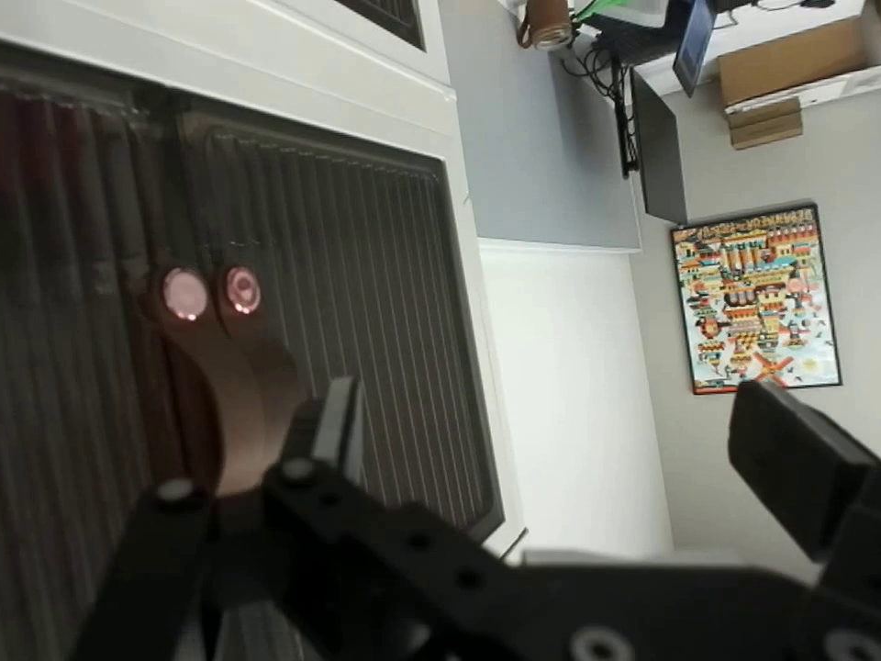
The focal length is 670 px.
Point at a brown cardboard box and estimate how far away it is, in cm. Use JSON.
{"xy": [816, 53], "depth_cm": 208.0}
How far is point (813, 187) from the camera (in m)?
2.30
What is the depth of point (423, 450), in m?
0.33
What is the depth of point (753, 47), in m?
2.15
